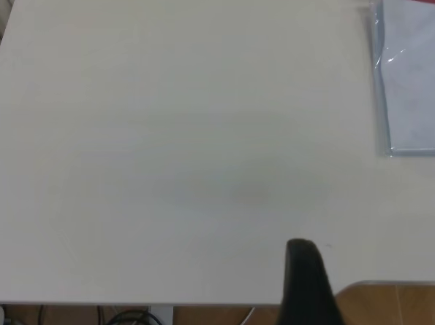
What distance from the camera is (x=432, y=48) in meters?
0.570

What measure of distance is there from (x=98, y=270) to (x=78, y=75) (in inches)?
10.12

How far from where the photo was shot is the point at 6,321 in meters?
1.186

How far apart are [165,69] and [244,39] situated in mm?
112

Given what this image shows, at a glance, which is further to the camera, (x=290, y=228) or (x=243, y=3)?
(x=243, y=3)

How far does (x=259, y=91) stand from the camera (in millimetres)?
559

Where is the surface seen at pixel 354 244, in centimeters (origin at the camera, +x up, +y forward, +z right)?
(-8.6, 46.5, 14.2)

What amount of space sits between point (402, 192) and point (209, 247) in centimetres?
21.9

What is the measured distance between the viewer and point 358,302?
1203mm

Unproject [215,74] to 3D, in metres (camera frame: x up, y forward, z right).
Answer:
(0.113, 0.573, -0.002)

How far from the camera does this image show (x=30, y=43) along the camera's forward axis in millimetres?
605

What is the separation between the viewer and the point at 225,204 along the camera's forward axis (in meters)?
0.492

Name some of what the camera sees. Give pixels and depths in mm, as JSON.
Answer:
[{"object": "bag", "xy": [418, 76], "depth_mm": 556}, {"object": "wooden floor", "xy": [396, 313], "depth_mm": 1199}]

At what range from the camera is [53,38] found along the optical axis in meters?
0.608

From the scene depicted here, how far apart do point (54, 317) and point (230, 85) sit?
91.5 centimetres

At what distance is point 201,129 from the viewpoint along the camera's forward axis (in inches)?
21.13

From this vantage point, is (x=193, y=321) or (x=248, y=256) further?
(x=193, y=321)

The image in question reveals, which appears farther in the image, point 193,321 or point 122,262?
point 193,321
